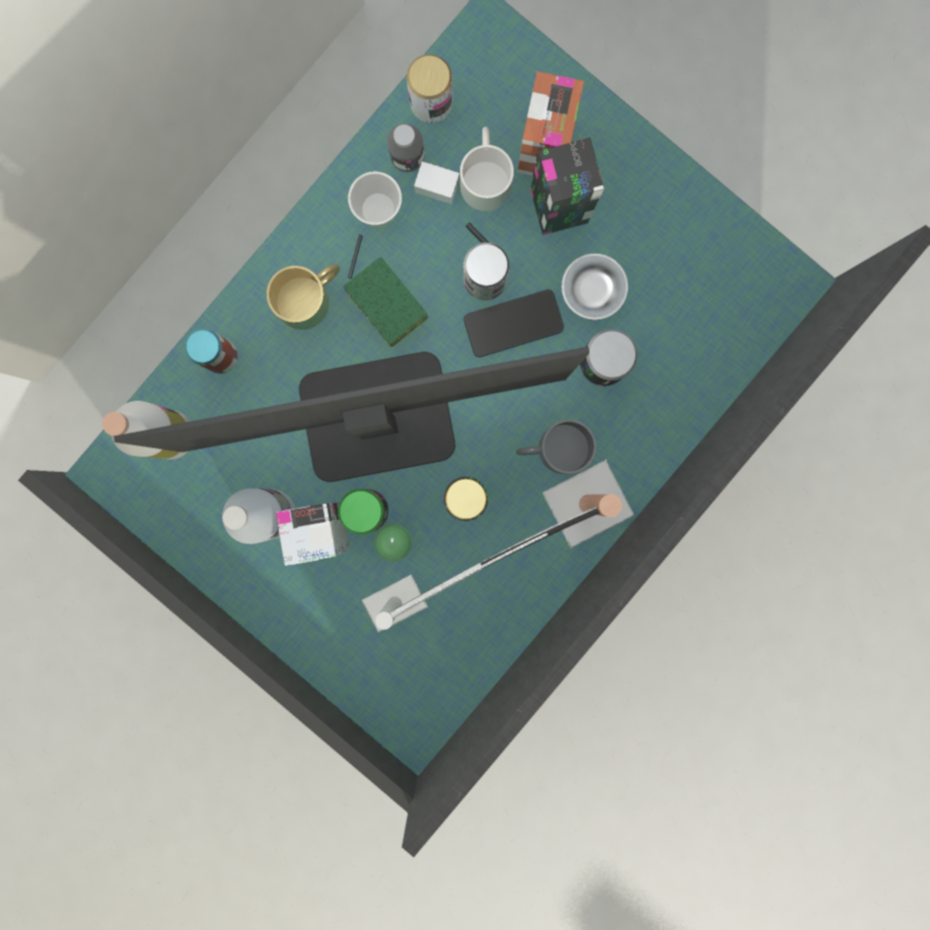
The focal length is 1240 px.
I want to know how far the can at (363, 511) is from the camera.
From the lens, the can at (363, 511) is about 177 cm away.

Please tell me the depth of the jar at (466, 498) as seen from the camera.
The distance between the lens and the jar at (466, 498) is 174 cm.

Is the spot at (762, 777) or is the monitor at (368, 412) the farther one from the camera?
Between the spot at (762, 777) and the monitor at (368, 412), the object deeper in the scene is the spot at (762, 777).

Say whether the spot at (719, 520) sits closer to the lens than the spot at (591, 471) does. True or false?
false

Which sits further from the lens, the spot at (461, 780) or the mug at (485, 176)?
Measured from the camera, the farther of the mug at (485, 176) and the spot at (461, 780) is the mug at (485, 176).

So which is further, the spot at (488, 370) or the spot at (362, 505)?
Checking the spot at (488, 370) against the spot at (362, 505), the farther from the camera turns out to be the spot at (362, 505).

Camera distance of the spot at (389, 169)?
By my estimate, the spot at (389, 169) is 191 cm from the camera.

